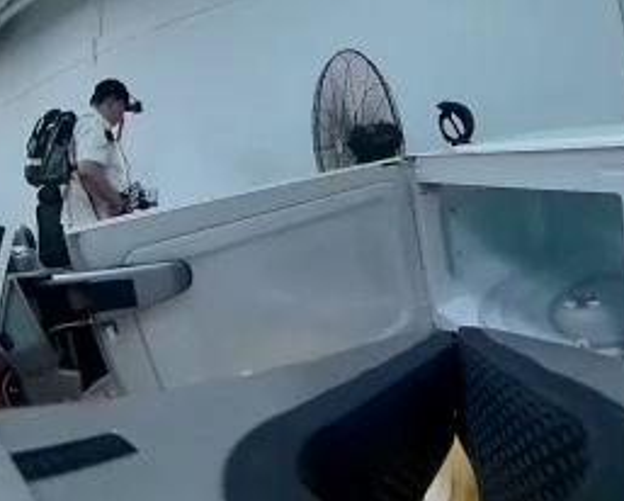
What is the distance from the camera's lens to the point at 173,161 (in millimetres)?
2797

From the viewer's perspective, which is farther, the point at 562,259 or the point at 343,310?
the point at 562,259

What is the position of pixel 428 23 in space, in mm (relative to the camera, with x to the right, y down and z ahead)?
(577, -1249, 1711)

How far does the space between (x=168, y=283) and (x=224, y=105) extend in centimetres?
244.3

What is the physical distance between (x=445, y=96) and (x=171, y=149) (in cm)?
202.7

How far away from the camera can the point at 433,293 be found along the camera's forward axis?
483mm

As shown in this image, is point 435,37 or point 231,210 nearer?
point 231,210

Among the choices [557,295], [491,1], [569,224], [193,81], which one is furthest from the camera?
[193,81]

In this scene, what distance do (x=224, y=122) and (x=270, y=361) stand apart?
2406 mm

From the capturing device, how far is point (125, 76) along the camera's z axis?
286.9cm

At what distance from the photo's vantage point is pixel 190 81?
2.565 meters

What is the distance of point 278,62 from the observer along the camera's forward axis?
2213 millimetres

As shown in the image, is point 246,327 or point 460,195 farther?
point 460,195

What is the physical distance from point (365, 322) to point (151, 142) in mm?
2890

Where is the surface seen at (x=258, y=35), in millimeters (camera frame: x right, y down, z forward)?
(-431, -1350, 2234)

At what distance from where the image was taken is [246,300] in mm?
343

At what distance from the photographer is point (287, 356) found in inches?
14.67

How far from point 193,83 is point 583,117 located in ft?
8.438

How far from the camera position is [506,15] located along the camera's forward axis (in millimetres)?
1483

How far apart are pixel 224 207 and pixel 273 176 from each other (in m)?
2.167

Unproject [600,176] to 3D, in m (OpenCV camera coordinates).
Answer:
(0.179, -0.039, 0.181)

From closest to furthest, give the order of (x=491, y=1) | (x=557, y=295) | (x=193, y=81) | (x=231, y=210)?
1. (x=231, y=210)
2. (x=557, y=295)
3. (x=491, y=1)
4. (x=193, y=81)

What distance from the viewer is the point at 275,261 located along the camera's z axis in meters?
0.355
